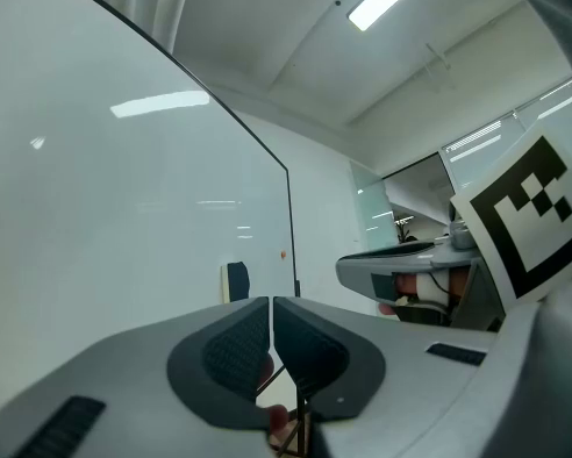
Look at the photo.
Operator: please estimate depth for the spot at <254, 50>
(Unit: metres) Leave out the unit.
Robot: 1.33
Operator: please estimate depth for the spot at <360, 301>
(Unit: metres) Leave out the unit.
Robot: 1.72
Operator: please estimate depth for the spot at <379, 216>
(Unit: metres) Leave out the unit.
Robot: 2.34
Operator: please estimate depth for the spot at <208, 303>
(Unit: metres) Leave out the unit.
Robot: 0.35
